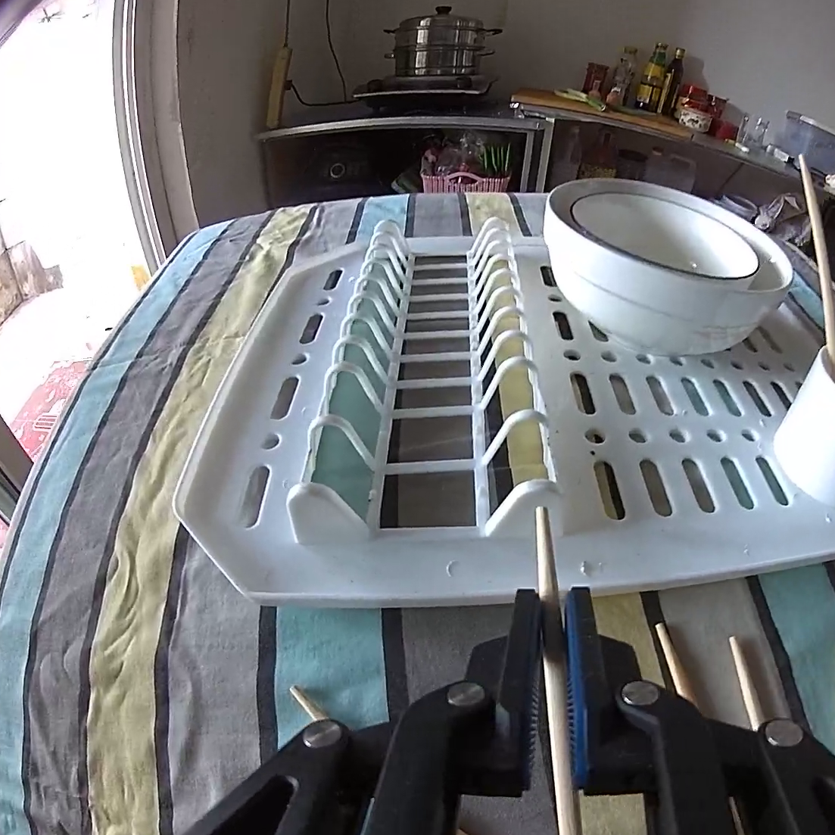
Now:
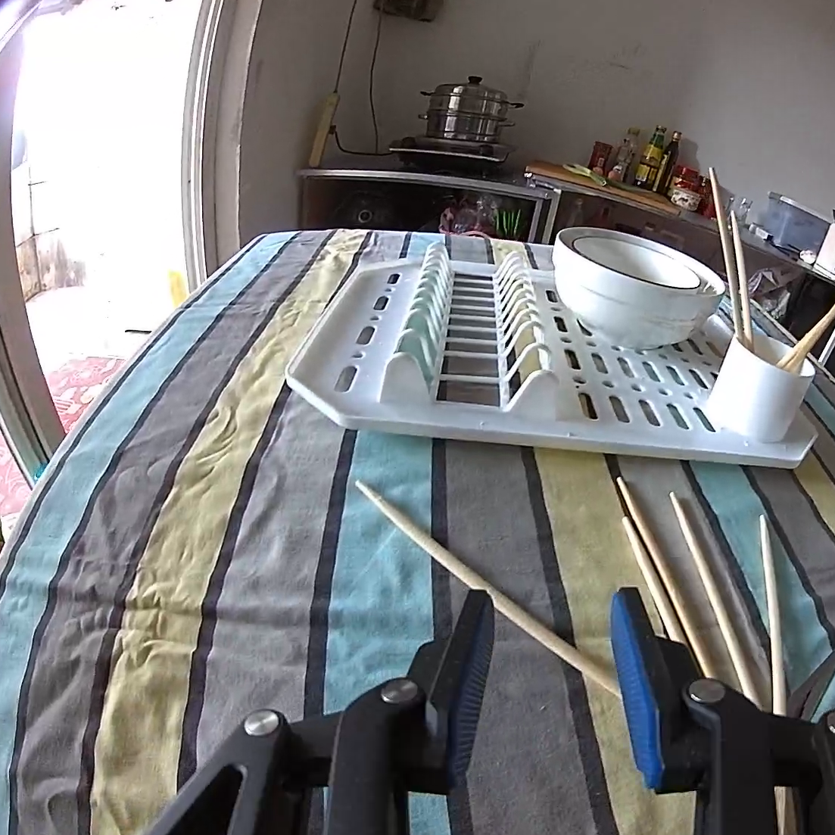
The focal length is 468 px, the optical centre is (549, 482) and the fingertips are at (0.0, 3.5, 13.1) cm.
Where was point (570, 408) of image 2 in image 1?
[584, 506]
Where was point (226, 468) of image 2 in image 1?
[136, 664]
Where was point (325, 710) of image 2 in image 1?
out of view
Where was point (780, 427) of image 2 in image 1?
out of view
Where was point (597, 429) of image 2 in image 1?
[627, 542]
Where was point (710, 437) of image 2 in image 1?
[782, 518]
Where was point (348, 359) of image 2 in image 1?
[259, 451]
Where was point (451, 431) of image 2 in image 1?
[401, 600]
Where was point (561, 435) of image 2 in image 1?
[572, 577]
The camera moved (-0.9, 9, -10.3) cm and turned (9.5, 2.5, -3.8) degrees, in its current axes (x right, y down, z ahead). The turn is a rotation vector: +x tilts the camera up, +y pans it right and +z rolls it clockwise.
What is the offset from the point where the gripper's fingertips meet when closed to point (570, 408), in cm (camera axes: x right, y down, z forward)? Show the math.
In image 1: (584, 506)
Lens distortion: small
With the camera's turn undone = (584, 506) rotated by (-9.5, -2.5, 3.8) degrees = (560, 587)
Parallax in y = 587 − 408 = 179 px
Pixels from centre = 587 − 482 = 105 px
Depth = (focal length × move down − pixels from centre × move ahead) / parallax = (468 × 9 − 105 × (-10.3)) / 179 = (4212 − (-1081.5)) / 179 = 5293.5 / 179 = 29.6 cm
Right of the camera = (x − centre x) × depth / focal length = (570 − 549) × 29.6 / 468 = 1.3 cm
Down from the camera = (y − centre y) × depth / focal length = (408 − 482) × 29.6 / 468 = -4.7 cm
From the fingertips = (right, down, depth) − fingertips = (1.3, -4.7, 29.6) − (0.0, 3.5, 13.1) = (1.3, -8.2, 16.5) cm
Between the fingers? no
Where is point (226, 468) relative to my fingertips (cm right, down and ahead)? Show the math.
In image 1: (136, 664)
Lens distortion: too large to triangulate
Estimated depth ≈ 20.6 cm
Right of the camera ≈ -17.2 cm
Down from the camera ≈ -0.7 cm
From the fingertips = (right, down, depth) − fingertips = (-17.2, -0.7, 20.6) − (0.0, 3.5, 13.1) = (-17.2, -4.2, 7.5) cm
Between the fingers? no
